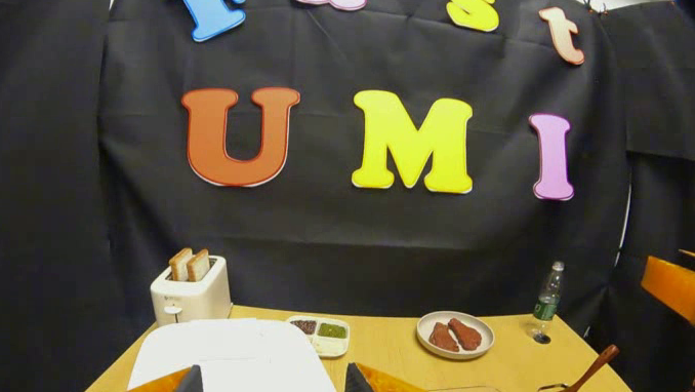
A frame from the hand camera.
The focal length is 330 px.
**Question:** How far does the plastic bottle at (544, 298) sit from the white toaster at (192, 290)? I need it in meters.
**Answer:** In the real scene, the white toaster at (192, 290) and the plastic bottle at (544, 298) are separated by 0.757 meters, point to point.

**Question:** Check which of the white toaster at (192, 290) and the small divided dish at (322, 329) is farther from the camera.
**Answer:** When the white toaster at (192, 290) and the small divided dish at (322, 329) are compared by camera distance, the farther is the small divided dish.

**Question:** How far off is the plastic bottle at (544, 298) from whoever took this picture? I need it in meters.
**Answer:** The distance between the lens and the plastic bottle at (544, 298) is 0.629 meters.

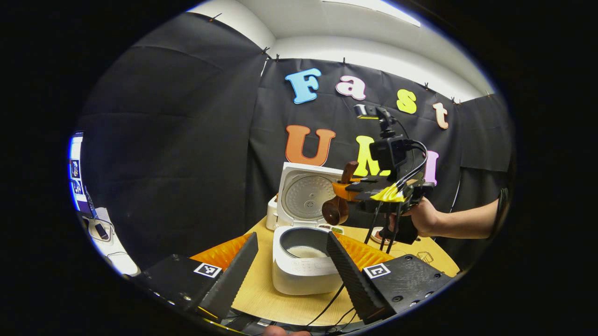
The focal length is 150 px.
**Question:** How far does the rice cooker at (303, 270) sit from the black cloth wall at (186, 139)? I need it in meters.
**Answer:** In the real scene, the black cloth wall at (186, 139) and the rice cooker at (303, 270) are separated by 0.732 meters, point to point.

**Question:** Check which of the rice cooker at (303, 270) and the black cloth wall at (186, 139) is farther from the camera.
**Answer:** When the rice cooker at (303, 270) and the black cloth wall at (186, 139) are compared by camera distance, the farther is the black cloth wall.

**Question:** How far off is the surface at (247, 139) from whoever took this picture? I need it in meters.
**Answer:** The distance between the lens and the surface at (247, 139) is 0.892 meters.

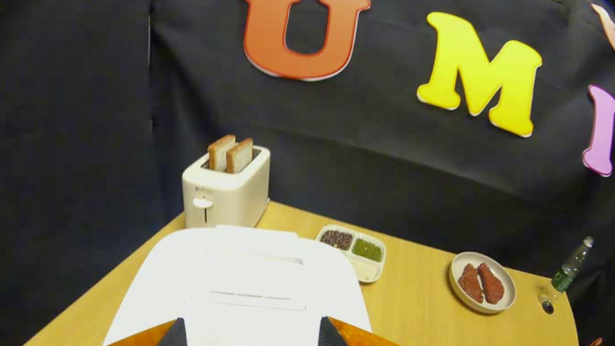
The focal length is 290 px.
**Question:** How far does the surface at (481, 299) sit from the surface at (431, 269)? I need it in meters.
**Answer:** In the real scene, the surface at (431, 269) and the surface at (481, 299) are separated by 0.137 meters, point to point.

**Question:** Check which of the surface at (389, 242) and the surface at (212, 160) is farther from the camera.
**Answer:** When the surface at (389, 242) and the surface at (212, 160) are compared by camera distance, the farther is the surface at (389, 242).

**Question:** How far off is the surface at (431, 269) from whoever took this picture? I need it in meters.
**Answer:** The distance between the lens and the surface at (431, 269) is 0.538 meters.

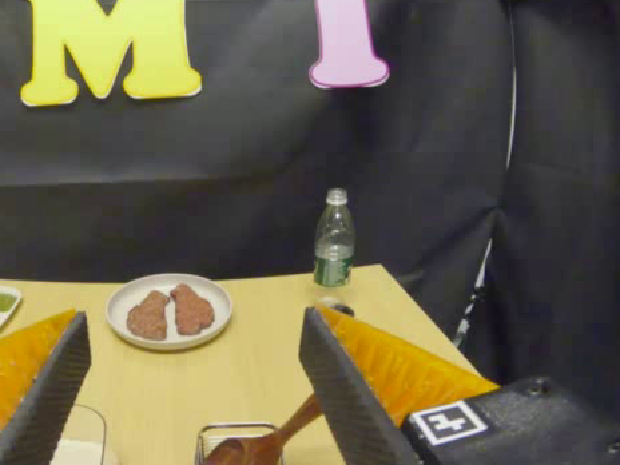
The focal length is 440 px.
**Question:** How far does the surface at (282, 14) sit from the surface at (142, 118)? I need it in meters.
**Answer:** In the real scene, the surface at (142, 118) and the surface at (282, 14) are separated by 0.380 meters, point to point.

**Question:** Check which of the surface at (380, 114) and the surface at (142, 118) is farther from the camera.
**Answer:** When the surface at (380, 114) and the surface at (142, 118) are compared by camera distance, the farther is the surface at (380, 114).

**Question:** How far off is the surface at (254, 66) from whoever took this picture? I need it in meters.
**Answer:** The distance between the lens and the surface at (254, 66) is 0.794 meters.

